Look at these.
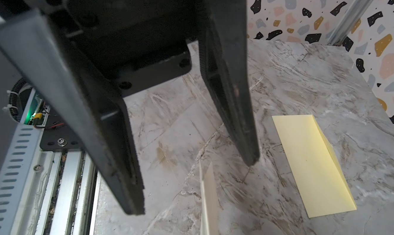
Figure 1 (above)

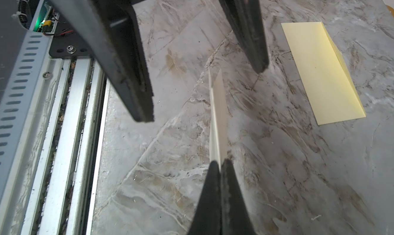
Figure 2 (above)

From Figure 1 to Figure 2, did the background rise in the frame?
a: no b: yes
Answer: b
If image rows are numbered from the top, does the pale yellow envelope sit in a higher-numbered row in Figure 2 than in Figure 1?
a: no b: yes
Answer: a
